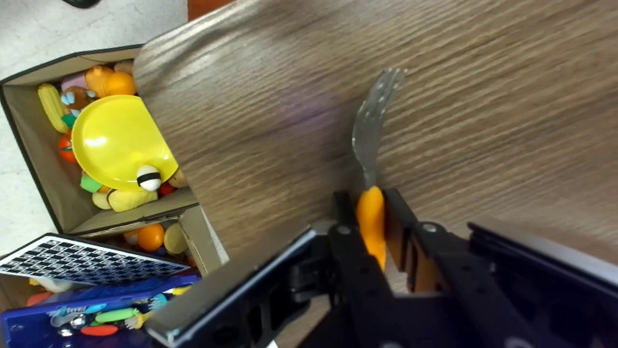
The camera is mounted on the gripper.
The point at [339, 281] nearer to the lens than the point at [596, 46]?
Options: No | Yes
Yes
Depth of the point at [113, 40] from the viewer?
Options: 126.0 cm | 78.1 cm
78.1 cm
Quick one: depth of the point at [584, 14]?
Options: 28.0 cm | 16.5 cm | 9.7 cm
16.5 cm
